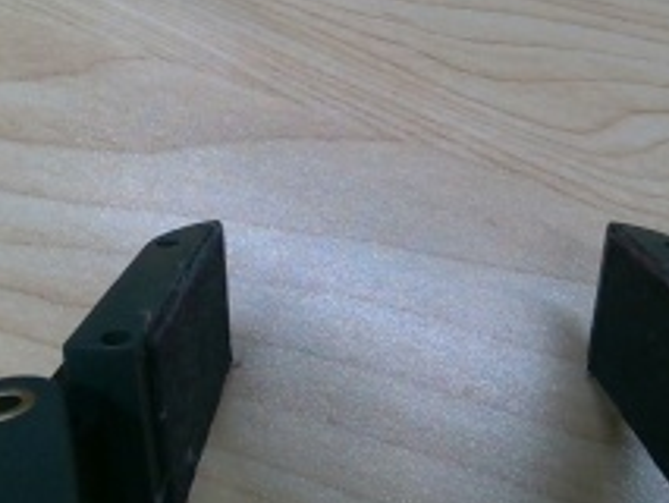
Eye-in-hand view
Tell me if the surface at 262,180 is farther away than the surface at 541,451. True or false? true
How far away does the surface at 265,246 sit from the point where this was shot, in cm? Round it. 12 centimeters
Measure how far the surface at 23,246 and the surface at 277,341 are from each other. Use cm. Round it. 5 centimeters
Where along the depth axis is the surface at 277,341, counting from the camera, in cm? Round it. 11 centimeters
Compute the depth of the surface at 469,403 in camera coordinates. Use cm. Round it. 10 centimeters
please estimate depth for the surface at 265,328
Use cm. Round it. 11 centimeters
